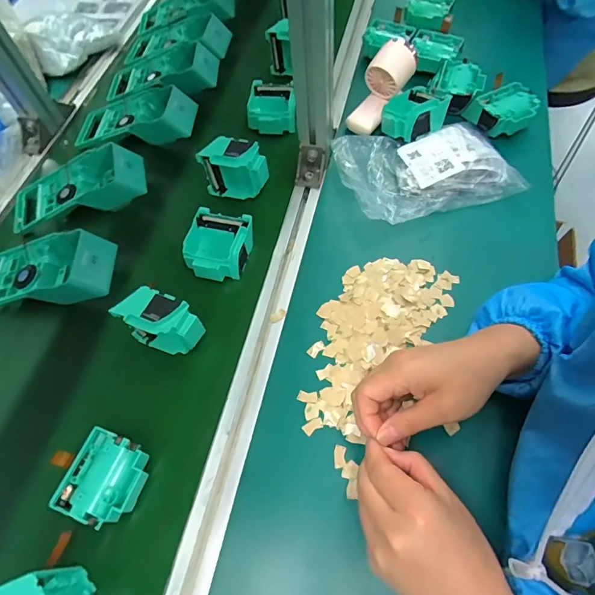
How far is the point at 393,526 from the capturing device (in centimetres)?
27.6

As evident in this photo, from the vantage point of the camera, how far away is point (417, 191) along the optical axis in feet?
1.762

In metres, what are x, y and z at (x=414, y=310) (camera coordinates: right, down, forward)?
(0.132, 0.015, 0.471)

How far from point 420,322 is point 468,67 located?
1.327 ft

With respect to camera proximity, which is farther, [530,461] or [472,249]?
[472,249]

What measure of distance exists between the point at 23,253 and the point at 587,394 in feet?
1.998

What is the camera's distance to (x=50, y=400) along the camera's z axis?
1.606 ft

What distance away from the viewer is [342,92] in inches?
26.12

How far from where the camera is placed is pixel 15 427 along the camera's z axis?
48.3 cm

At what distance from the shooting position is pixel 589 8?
805mm

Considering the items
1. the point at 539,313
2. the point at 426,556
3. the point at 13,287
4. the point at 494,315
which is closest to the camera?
the point at 426,556

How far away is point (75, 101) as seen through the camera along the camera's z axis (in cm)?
71.7

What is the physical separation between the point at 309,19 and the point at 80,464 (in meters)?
0.480

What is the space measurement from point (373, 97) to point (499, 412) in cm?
46.0

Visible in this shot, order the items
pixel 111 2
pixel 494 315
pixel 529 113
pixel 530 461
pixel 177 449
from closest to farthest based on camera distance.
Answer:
pixel 530 461, pixel 494 315, pixel 177 449, pixel 529 113, pixel 111 2

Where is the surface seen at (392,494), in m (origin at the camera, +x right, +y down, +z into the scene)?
(0.066, 0.136, 0.289)

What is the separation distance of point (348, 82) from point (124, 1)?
51.3 centimetres

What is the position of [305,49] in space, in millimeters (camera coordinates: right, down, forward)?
(9, -265, 446)

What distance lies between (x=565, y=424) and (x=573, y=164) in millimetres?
1431

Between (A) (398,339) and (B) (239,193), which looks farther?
(B) (239,193)

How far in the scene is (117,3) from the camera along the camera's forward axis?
830 millimetres

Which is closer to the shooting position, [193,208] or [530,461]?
[530,461]

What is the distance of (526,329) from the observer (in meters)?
0.364
